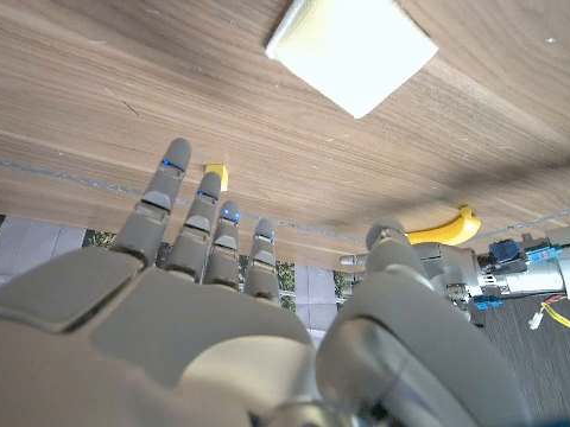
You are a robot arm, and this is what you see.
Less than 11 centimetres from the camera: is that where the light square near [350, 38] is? no
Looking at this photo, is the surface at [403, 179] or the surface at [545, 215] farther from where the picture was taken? the surface at [545, 215]
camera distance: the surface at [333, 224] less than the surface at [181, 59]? no
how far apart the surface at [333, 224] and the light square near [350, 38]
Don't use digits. thirty-nine centimetres
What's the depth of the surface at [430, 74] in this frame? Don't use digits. twenty-four centimetres
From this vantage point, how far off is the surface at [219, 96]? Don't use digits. twenty-six centimetres
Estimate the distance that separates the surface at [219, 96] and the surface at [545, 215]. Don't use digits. sixty centimetres
